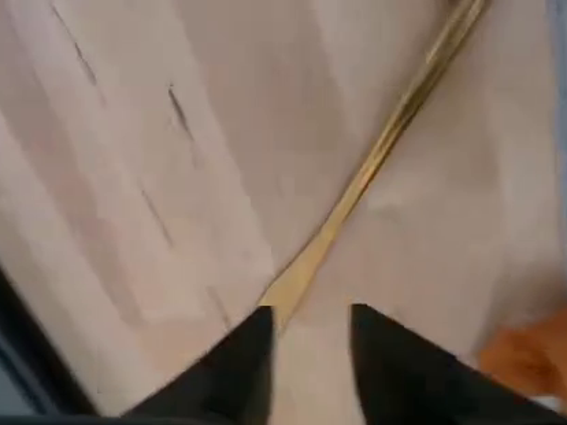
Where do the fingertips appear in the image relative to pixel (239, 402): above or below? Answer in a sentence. The fingertips appear above pixel (239, 402) in the image.
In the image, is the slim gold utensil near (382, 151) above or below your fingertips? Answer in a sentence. The slim gold utensil near (382, 151) appears above the fingertips in the image.
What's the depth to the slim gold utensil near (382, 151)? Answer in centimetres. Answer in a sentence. Relative to the camera, the slim gold utensil near (382, 151) sits at a depth of 15.0 cm.
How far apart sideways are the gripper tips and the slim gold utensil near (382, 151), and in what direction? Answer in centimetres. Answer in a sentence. Laterally, the slim gold utensil near (382, 151) lies away from the gripper tips by 2.6 cm right.
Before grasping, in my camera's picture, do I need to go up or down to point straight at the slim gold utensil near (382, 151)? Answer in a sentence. The gripper, to aim squarely at the slim gold utensil near (382, 151), must move in the image up.
